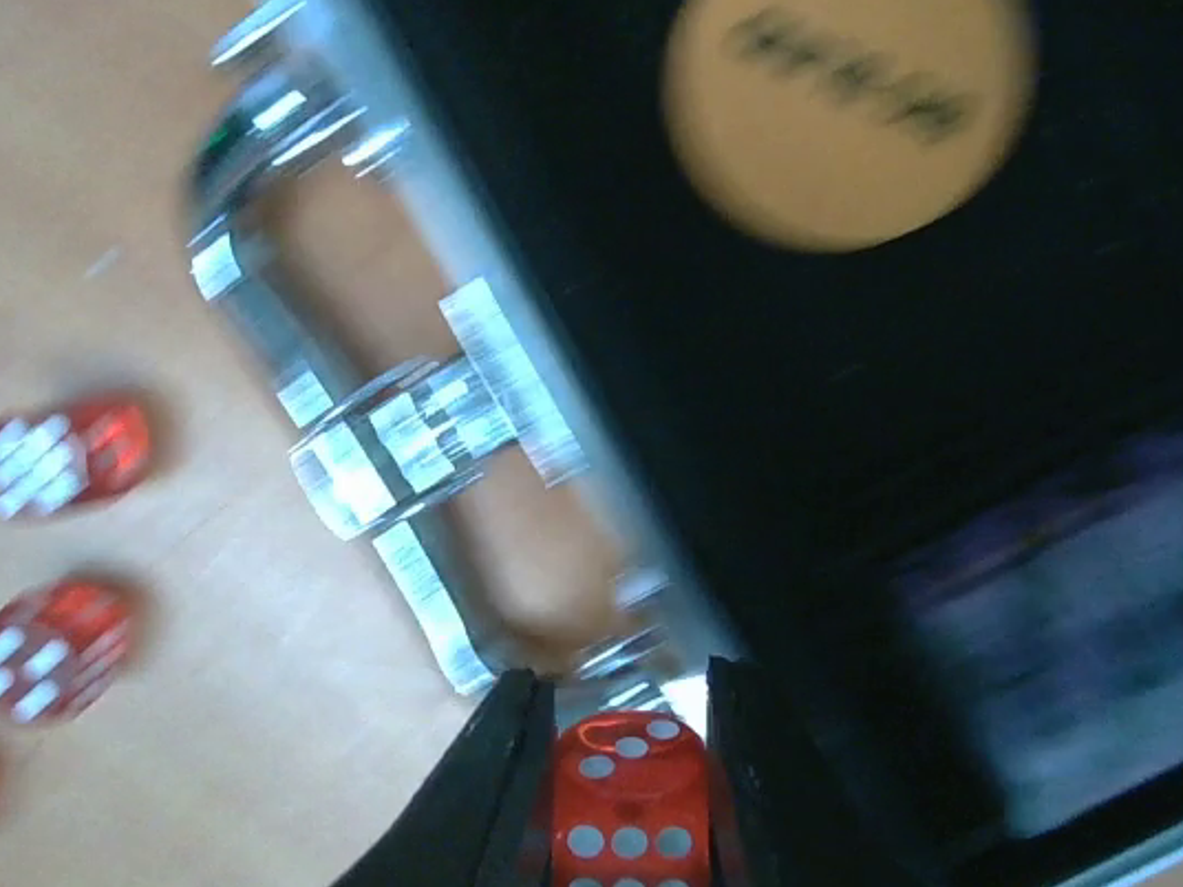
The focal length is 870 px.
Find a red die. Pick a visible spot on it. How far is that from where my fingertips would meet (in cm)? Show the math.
Where the fingertips would meet: at (626, 711), depth ≈ 9.5 cm
Red die: at (49, 654), depth ≈ 13.3 cm
Ahead = object depth - fingertip depth = 13.3 - 9.5 = 3.8 cm
Right of the fingertips ≈ -8.9 cm
Down from the fingertips ≈ 0.5 cm
Total distance = √(ahead² + right² + down²) = √(3.8² + (-8.9)² + 0.5²) = 9.7 cm
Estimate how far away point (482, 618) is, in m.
0.14
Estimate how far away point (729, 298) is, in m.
0.13
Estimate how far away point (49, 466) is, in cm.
12.9
